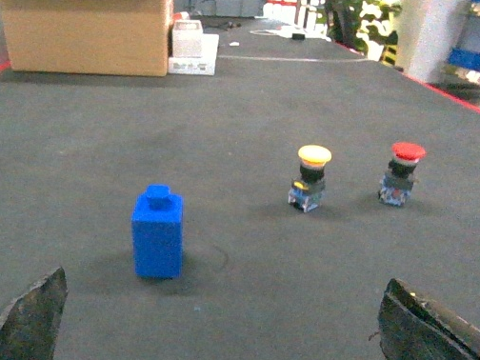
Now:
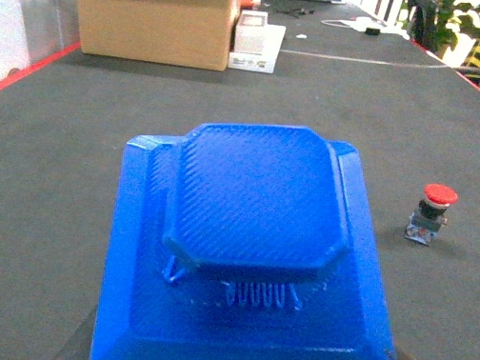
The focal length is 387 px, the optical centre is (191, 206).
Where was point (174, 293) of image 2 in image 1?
moved
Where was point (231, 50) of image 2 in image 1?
[170, 55]
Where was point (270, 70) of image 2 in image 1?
[211, 73]
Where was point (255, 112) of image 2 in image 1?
[204, 109]
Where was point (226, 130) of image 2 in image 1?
moved
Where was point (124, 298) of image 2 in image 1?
moved
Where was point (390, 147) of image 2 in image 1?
[341, 126]
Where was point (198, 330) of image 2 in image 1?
moved
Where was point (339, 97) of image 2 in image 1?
[282, 90]
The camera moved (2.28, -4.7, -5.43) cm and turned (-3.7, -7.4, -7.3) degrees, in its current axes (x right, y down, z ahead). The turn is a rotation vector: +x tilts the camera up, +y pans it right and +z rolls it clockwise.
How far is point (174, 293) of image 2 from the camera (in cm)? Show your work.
In image 1: it moved, so can't triangulate
Depth ≈ 6.5 cm
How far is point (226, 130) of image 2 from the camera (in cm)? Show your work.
In image 1: it moved, so can't triangulate
Depth ≈ 7.3 cm
